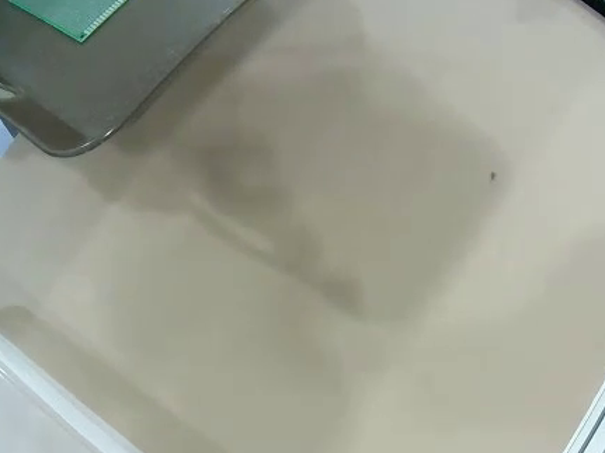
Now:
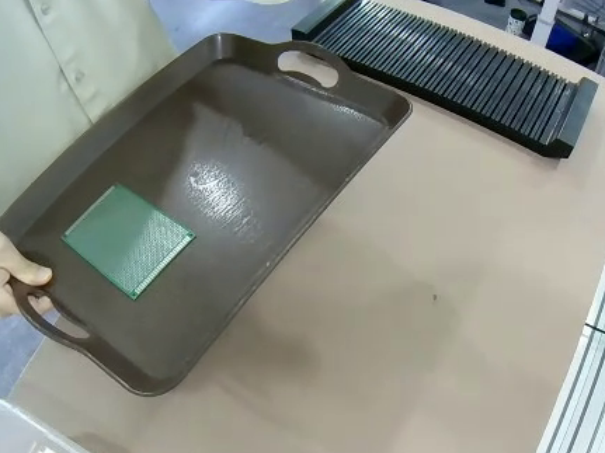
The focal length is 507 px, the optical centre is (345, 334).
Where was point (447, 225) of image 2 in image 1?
[516, 89]
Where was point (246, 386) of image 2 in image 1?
[222, 258]
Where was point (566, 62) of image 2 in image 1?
out of view
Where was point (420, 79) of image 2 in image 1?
out of view
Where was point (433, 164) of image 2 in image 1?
[504, 16]
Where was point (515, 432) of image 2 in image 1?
[572, 370]
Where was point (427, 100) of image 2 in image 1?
out of view
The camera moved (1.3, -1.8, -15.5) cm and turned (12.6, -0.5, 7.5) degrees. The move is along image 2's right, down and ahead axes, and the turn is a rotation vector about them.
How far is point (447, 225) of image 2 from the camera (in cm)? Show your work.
In image 1: (516, 89)
Lens distortion: too large to triangulate
Estimated depth: about 63.4 cm
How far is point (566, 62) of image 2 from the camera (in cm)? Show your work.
In image 1: out of view, so can't triangulate
Estimated depth: about 75.9 cm
